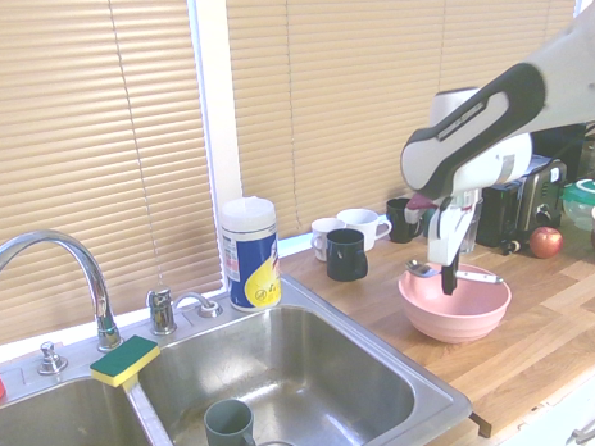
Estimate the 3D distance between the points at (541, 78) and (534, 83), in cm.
0.8
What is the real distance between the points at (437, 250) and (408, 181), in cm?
13.8
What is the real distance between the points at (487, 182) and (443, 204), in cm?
9.1
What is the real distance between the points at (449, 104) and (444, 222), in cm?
17.3
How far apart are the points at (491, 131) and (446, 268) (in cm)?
36.4
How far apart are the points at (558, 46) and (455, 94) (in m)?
0.240
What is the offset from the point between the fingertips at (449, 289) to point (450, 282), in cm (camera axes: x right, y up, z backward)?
-0.4, 1.3, 1.8
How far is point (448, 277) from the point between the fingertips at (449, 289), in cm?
3.3
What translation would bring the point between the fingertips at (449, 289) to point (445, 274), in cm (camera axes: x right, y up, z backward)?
-1.4, 2.7, 2.2
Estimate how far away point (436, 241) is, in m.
0.772
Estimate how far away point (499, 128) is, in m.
0.547
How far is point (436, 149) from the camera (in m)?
0.640
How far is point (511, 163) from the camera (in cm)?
67.3
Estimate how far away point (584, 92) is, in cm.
48.3
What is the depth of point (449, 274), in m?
0.876
